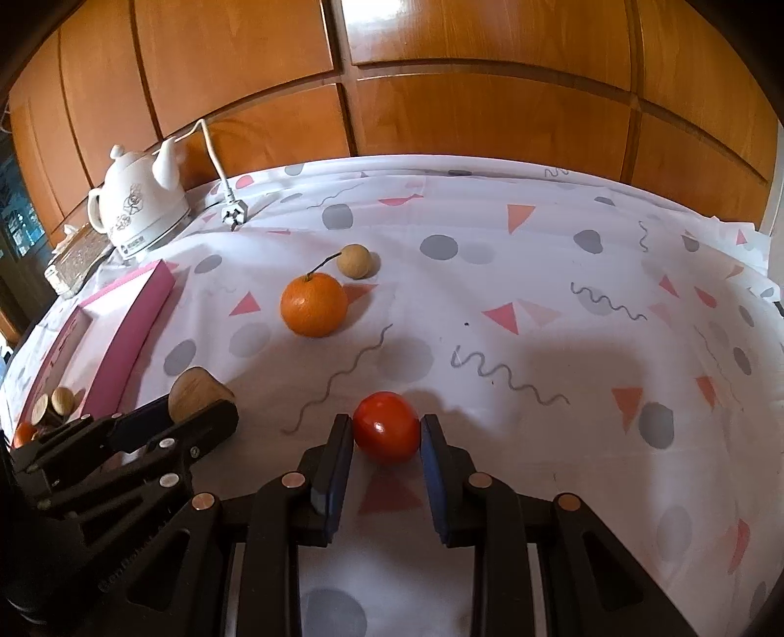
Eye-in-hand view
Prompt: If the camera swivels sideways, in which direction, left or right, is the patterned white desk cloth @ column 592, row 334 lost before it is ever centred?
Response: left

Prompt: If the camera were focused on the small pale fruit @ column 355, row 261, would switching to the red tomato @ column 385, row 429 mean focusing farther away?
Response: no

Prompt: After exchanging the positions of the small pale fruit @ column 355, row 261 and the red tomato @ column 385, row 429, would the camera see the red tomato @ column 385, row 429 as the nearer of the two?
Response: no

